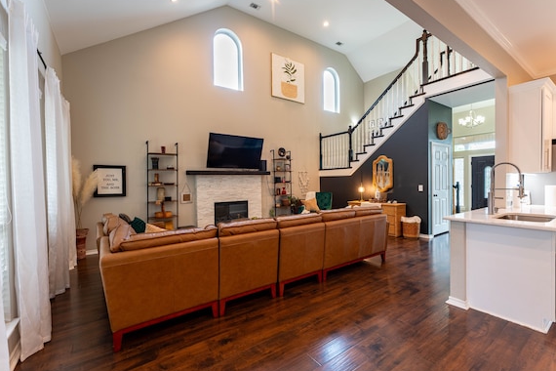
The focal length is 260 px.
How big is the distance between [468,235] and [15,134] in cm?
406

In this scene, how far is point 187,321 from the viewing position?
8.33ft

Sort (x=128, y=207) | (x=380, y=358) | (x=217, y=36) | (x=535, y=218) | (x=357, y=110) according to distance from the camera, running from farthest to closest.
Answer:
1. (x=357, y=110)
2. (x=217, y=36)
3. (x=128, y=207)
4. (x=535, y=218)
5. (x=380, y=358)

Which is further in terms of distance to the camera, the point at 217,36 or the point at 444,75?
the point at 217,36

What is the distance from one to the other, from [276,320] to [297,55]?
7344mm

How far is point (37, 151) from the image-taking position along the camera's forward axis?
2279mm

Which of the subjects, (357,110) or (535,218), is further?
(357,110)

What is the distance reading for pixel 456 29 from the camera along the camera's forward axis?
7.92 feet

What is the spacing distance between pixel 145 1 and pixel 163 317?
4827mm

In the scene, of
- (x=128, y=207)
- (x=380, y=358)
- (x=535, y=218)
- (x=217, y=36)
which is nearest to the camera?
(x=380, y=358)

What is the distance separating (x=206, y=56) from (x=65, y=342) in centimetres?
589

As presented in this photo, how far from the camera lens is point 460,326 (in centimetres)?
231

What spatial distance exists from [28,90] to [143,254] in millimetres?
1597

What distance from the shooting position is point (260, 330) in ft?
7.61

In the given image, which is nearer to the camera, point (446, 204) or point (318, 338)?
point (318, 338)

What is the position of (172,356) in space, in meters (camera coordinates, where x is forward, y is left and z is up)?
(2.01, 0.79, -1.28)

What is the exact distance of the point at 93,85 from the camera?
5.04m

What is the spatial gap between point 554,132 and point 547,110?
470mm

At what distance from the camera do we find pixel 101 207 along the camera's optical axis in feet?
16.8

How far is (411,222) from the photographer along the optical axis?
576 cm

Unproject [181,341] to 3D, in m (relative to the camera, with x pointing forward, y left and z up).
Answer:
(2.21, 0.79, -1.29)

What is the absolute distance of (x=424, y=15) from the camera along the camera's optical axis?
2.11 m

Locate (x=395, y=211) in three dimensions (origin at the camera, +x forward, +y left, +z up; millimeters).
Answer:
(5959, -2687, -586)
